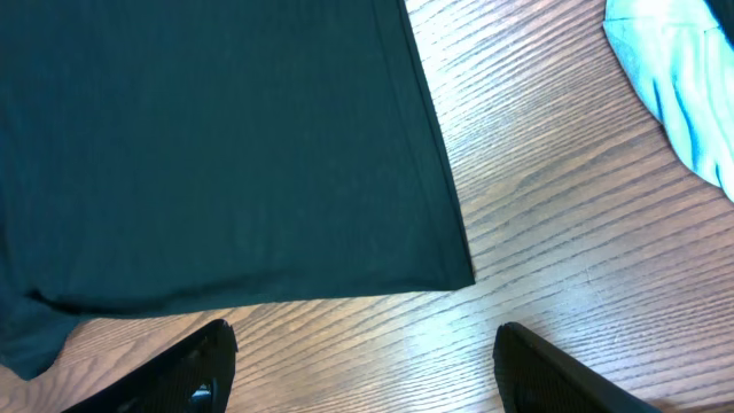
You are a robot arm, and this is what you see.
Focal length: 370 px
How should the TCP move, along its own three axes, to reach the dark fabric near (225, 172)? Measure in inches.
left 4.7, down 1.4, forward 8.9
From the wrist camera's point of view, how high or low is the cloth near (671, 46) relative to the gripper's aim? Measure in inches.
up 2.6
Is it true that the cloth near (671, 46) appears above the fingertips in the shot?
yes
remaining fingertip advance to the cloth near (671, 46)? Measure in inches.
5.9
